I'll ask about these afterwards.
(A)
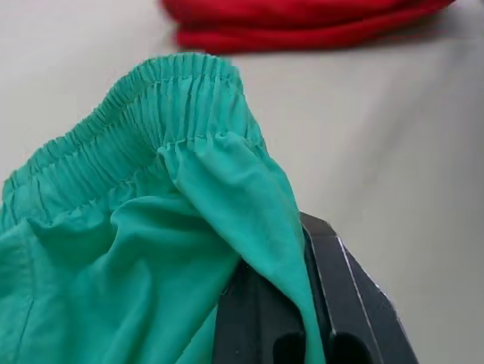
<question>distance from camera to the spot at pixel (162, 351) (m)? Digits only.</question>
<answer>0.08</answer>
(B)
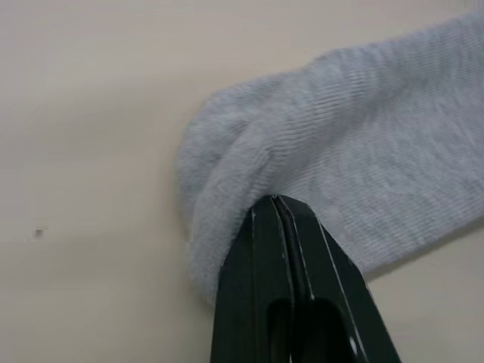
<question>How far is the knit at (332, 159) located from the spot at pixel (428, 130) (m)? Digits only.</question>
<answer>0.04</answer>
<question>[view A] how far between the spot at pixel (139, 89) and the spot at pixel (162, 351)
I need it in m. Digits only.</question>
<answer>0.07</answer>
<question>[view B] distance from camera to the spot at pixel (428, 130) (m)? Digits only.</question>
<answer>0.10</answer>
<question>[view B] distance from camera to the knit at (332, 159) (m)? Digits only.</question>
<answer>0.10</answer>
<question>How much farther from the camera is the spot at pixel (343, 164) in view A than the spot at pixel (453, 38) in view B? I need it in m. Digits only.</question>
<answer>0.08</answer>
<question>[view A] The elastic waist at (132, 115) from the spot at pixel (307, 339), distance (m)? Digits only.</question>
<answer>0.08</answer>
